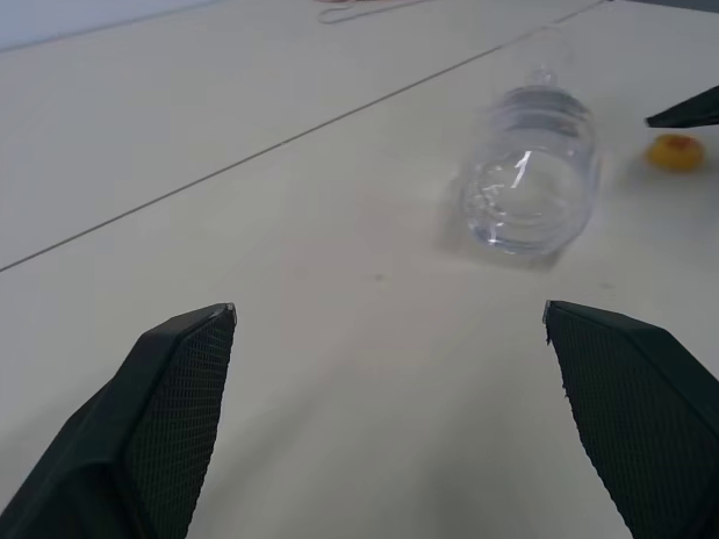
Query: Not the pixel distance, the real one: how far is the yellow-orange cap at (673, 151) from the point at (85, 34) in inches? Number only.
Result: 23.9
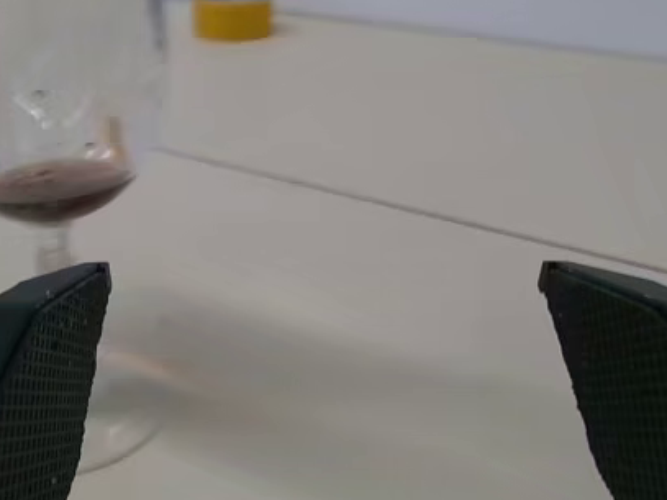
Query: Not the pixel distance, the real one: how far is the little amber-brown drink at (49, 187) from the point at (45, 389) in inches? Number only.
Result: 4.0
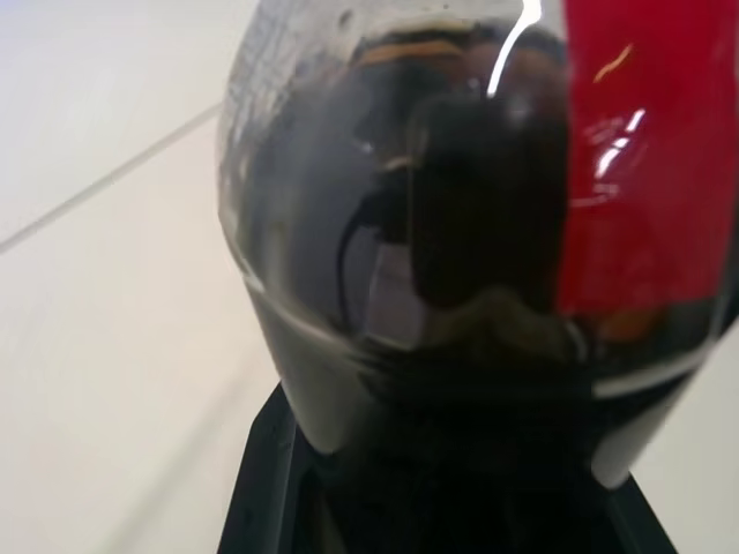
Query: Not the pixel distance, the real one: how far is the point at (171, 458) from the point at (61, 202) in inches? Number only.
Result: 7.0
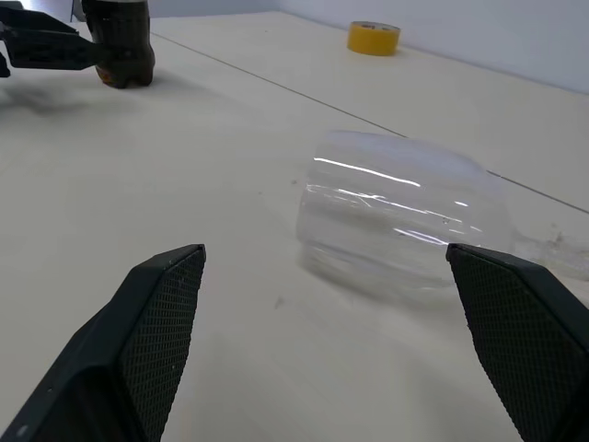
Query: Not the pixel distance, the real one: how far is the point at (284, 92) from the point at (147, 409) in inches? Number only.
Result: 15.2
